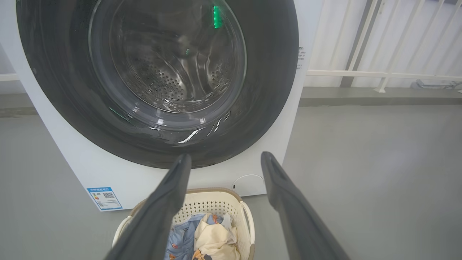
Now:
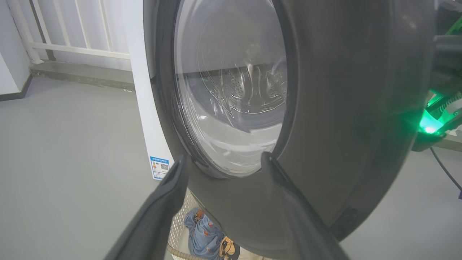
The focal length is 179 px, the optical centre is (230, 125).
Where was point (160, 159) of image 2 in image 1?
[99, 188]
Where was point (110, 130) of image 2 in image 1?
[37, 167]
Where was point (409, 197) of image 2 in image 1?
[358, 154]
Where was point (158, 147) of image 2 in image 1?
[92, 174]
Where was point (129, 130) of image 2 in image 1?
[61, 161]
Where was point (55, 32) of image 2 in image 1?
out of view
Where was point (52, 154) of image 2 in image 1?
out of view
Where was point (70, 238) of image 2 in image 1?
out of view
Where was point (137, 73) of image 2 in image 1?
[33, 92]
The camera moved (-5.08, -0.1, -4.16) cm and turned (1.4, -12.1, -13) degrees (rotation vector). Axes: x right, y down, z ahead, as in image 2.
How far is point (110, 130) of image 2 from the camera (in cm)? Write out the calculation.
Same point in image 1: (37, 167)
Lens distortion: too large to triangulate
Estimated depth ≈ 89.9 cm
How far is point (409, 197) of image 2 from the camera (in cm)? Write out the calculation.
Same point in image 1: (358, 154)
Lens distortion: too large to triangulate
Estimated depth ≈ 73.9 cm
